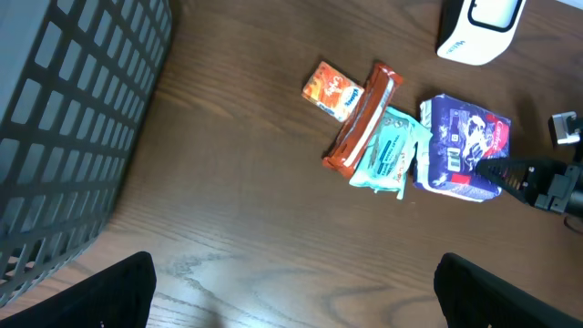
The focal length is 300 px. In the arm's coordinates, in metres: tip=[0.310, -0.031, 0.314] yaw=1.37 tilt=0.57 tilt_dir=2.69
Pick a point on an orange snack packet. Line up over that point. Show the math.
Orange snack packet: at (342, 158)
Where the gripper would land: (255, 210)
Error right in the picture ≈ 0.119 m
Error up in the picture ≈ 0.073 m
Picture right, in the arm's axes = (cos(yaw), sin(yaw)) = (cos(1.37), sin(1.37)) = (0.199, 0.980)
Picture up, in the arm's axes = (-sin(yaw), cos(yaw)) = (-0.980, 0.199)
Move = error right × picture right + error up × picture up = 0.119 × (0.199, 0.980) + 0.073 × (-0.980, 0.199) = (-0.048, 0.131) m
Target = tip + move = (0.310, -0.031) + (-0.048, 0.131) = (0.262, 0.100) m
Distance to move = √((-0.048)² + 0.131²) = 0.140 m
Lined up to begin with (within 0.02 m)? 0.140 ≥ 0.02, so no
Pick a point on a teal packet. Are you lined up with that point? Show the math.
Teal packet: at (387, 158)
Where the gripper would land: (255, 210)
Error right in the picture ≈ 0.180 m
Error up in the picture ≈ 0.074 m
Picture right, in the arm's axes = (cos(yaw), sin(yaw)) = (cos(1.37), sin(1.37)) = (0.199, 0.980)
Picture up, in the arm's axes = (-sin(yaw), cos(yaw)) = (-0.980, 0.199)
Move = error right × picture right + error up × picture up = 0.180 × (0.199, 0.980) + 0.074 × (-0.980, 0.199) = (-0.037, 0.191) m
Target = tip + move = (0.310, -0.031) + (-0.037, 0.191) = (0.273, 0.160) m
Distance to move = √((-0.037)² + 0.191²) = 0.195 m
Lined up (within 0.02 m)? 0.195 ≥ 0.02, so no
